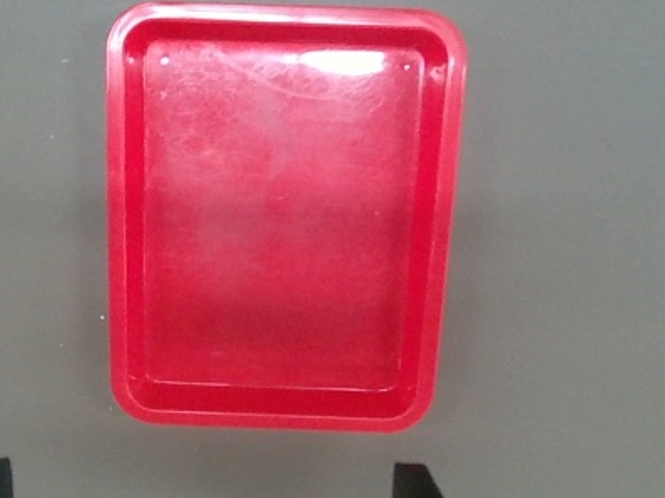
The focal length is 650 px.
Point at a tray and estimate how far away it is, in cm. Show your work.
Pixel: (283, 206)
Edge pixels: (274, 428), (288, 7)
Size in the image = √((288 - 274)² + (428 - 7)²) = 421 px
Real size ≈ 33.0 cm
Distance = focal length · real size / size in the image = 650 · 33.0 / 421 = 51.0 cm
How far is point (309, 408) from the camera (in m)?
0.536
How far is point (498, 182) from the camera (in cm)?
51.6
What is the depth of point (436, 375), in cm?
55.2
